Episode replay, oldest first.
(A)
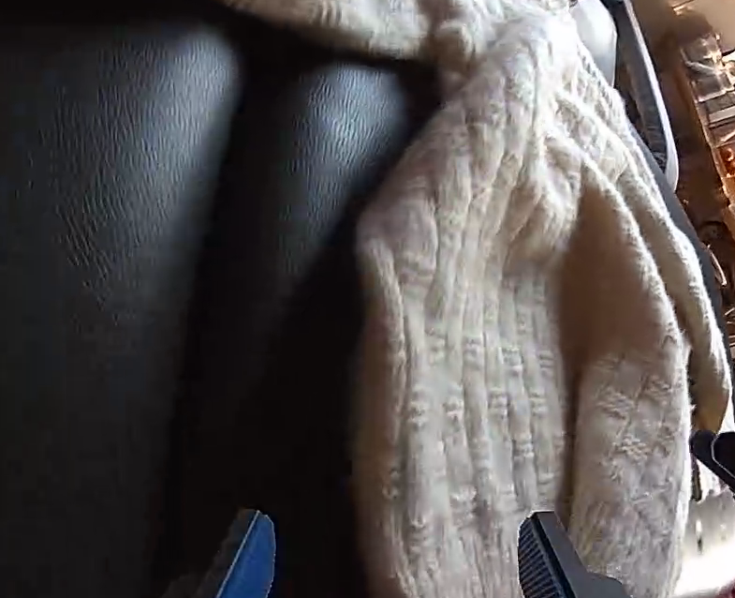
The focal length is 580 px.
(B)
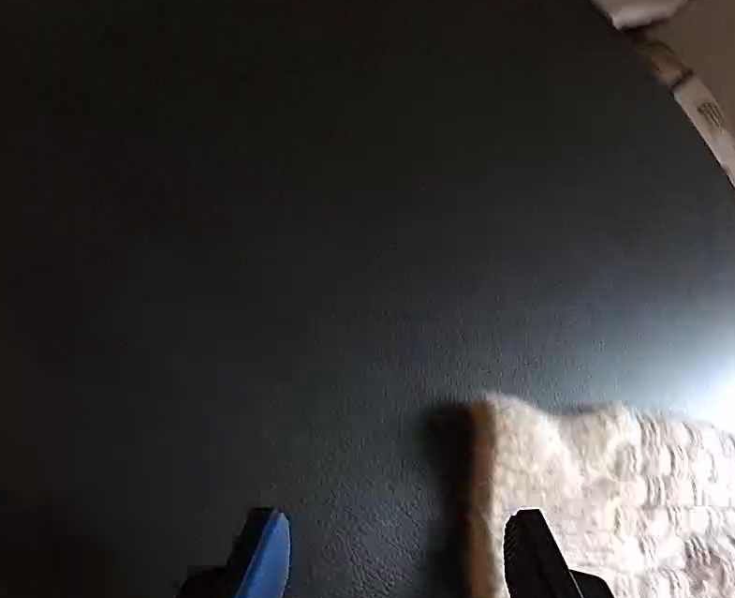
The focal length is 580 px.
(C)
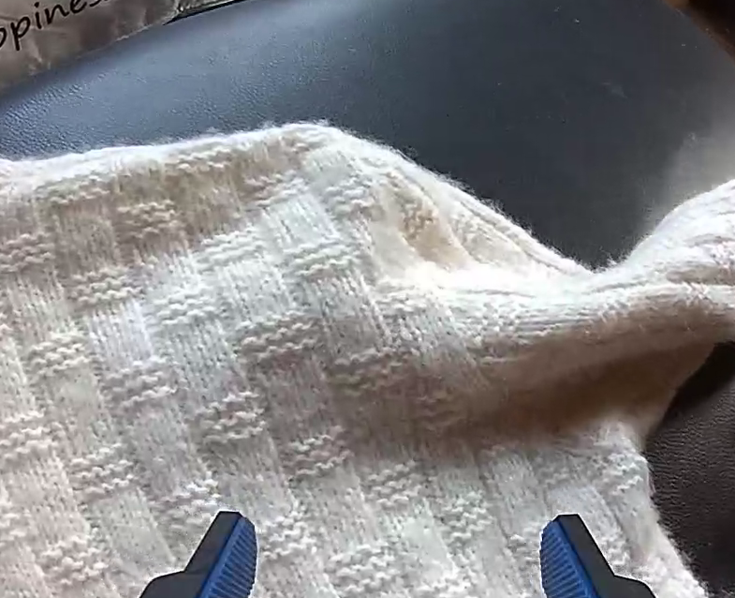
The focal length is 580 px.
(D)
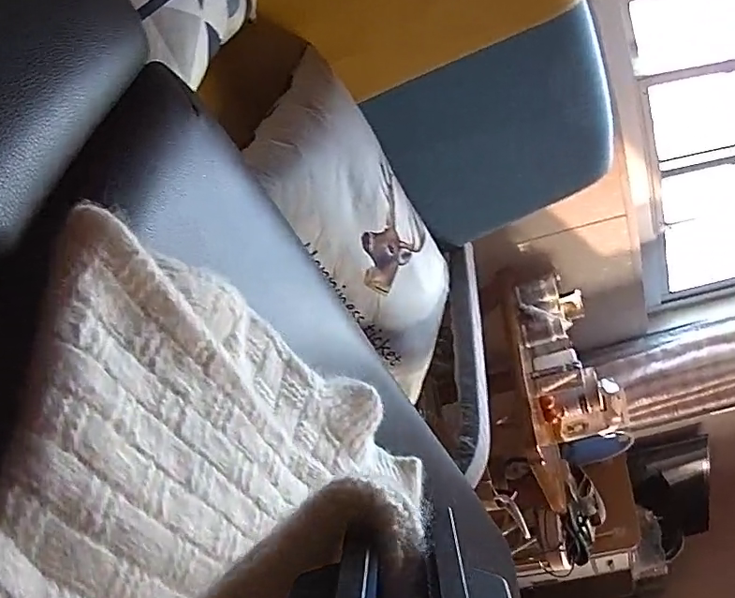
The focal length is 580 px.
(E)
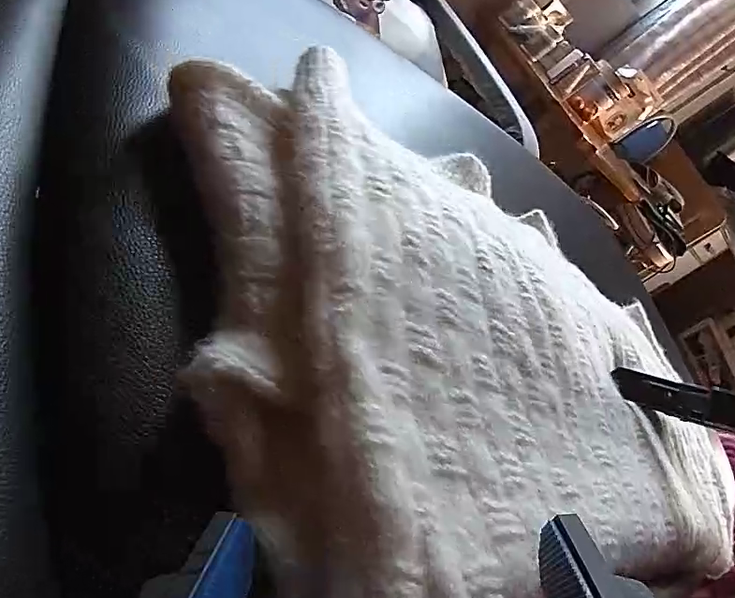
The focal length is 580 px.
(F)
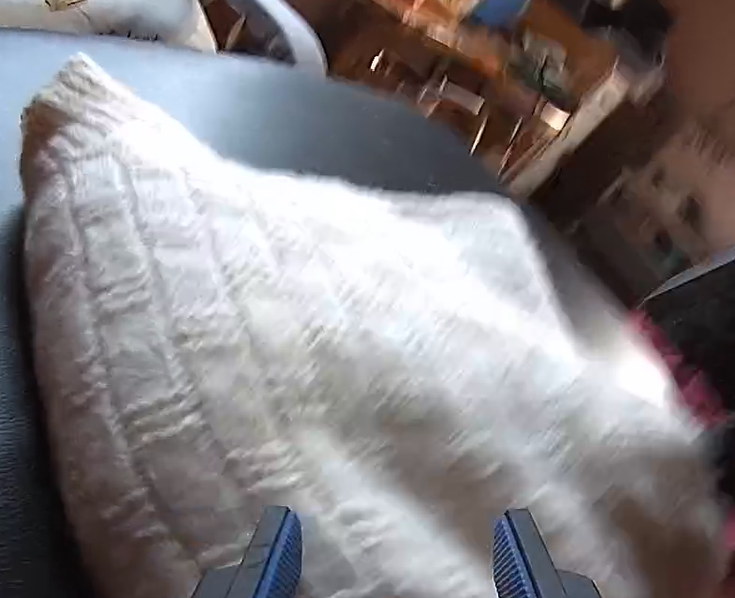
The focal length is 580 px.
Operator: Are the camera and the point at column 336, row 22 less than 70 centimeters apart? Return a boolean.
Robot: False
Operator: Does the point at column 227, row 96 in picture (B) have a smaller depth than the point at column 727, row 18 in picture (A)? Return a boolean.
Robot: True
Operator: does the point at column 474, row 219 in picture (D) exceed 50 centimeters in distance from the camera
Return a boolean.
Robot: True
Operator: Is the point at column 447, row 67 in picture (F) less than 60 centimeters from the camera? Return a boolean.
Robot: False
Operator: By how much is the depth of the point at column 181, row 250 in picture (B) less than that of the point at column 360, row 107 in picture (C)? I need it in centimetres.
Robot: 6.6 centimeters.
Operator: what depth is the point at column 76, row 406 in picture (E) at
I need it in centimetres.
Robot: 13.3 centimeters.
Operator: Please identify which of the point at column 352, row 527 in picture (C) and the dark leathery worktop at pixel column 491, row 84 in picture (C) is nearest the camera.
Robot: The point at column 352, row 527 in picture (C).
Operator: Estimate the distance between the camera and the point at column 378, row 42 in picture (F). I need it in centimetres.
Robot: 112.3 centimeters.
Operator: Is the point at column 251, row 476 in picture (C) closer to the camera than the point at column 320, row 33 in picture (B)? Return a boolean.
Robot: True
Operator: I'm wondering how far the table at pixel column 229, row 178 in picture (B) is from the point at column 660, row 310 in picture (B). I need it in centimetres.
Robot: 23.0 centimeters.
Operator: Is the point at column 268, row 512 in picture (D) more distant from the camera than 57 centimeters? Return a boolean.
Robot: False
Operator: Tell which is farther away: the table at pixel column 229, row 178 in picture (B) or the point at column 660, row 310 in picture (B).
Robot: The point at column 660, row 310 in picture (B).
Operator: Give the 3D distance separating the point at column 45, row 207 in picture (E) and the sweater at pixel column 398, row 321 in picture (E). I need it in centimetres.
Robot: 11.9 centimeters.
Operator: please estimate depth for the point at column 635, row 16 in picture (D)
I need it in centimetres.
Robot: 107.6 centimeters.
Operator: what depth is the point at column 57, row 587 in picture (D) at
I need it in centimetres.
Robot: 12.8 centimeters.
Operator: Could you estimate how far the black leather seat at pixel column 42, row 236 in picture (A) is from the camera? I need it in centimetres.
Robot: 11.7 centimeters.
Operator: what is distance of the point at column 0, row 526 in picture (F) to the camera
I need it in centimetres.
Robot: 14.2 centimeters.
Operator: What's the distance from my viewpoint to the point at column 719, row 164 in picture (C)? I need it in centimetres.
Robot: 30.0 centimeters.
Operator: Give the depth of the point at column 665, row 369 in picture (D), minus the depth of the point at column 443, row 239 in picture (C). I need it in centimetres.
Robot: 143.1 centimeters.
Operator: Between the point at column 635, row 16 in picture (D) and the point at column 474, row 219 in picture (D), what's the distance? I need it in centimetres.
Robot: 62.7 centimeters.
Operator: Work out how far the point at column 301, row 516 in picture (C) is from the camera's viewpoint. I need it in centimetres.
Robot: 14.5 centimeters.
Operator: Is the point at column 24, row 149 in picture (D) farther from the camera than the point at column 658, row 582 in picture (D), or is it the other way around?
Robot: The point at column 658, row 582 in picture (D).
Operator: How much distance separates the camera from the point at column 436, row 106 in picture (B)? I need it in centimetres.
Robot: 24.9 centimeters.
